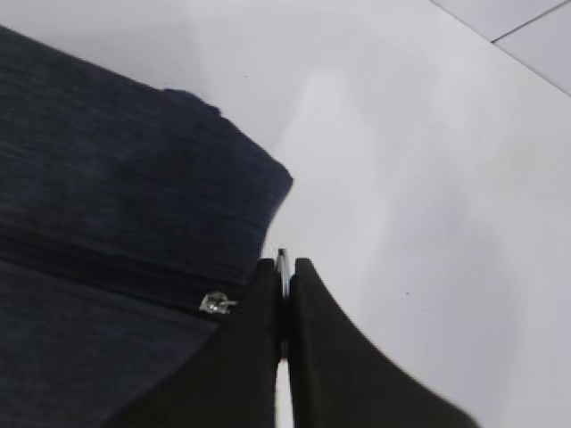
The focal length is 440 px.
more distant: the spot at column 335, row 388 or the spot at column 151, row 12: spot at column 151, row 12
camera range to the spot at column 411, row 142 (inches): 13.9
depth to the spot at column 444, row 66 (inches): 14.3
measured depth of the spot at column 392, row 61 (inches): 13.8
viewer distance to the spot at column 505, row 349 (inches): 14.4
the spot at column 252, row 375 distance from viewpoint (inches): 2.7
